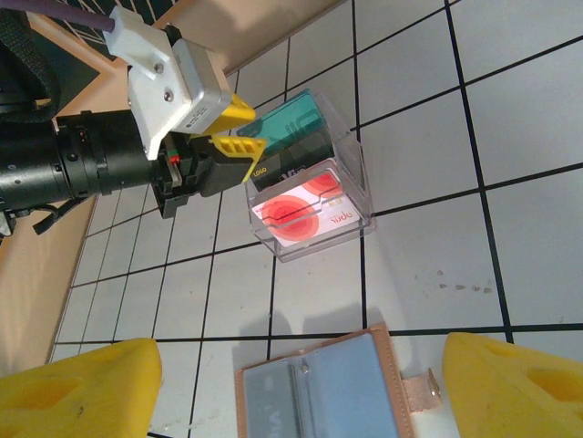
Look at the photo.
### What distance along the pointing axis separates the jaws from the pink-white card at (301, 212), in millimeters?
222

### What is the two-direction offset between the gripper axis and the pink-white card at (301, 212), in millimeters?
right by 6 / down by 62

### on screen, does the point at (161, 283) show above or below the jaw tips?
above

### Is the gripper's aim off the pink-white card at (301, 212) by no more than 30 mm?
no

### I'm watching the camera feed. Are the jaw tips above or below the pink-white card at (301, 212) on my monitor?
below

